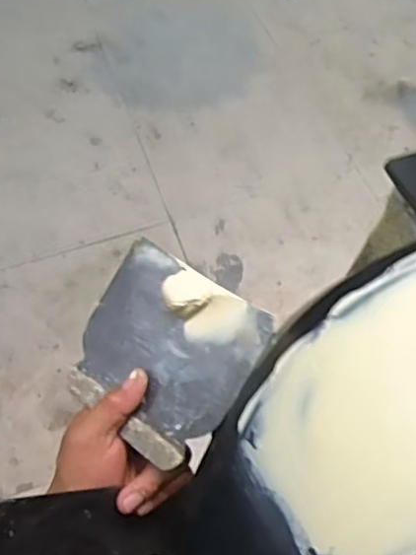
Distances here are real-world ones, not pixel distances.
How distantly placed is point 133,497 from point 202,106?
1739 mm

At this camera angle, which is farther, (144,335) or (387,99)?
(387,99)

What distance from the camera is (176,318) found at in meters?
0.383

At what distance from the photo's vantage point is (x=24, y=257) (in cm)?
163.3

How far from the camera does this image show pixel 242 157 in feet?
6.072

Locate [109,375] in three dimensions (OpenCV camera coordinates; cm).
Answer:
(-6.7, 6.5, 39.6)

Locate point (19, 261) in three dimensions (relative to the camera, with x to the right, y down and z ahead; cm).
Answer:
(-53.5, -4.4, 160.7)

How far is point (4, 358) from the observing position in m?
1.521

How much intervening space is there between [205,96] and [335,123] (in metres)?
0.449

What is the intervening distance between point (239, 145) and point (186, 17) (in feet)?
1.986

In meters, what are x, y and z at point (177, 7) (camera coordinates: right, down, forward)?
(-0.110, -1.012, 2.089)

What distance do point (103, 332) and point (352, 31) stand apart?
6.617 ft

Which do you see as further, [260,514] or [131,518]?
[131,518]

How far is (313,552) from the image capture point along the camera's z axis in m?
0.306

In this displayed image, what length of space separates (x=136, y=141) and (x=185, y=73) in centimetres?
36.6

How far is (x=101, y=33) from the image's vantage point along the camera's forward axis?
2.029 metres

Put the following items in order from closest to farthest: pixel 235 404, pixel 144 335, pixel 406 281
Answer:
pixel 406 281, pixel 235 404, pixel 144 335

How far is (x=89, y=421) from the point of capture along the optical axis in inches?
14.56

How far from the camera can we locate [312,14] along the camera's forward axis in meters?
2.132

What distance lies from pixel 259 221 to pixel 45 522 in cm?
141.9

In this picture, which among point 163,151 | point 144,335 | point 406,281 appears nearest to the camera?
point 406,281

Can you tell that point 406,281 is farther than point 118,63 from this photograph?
No

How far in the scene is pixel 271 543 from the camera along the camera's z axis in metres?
0.320
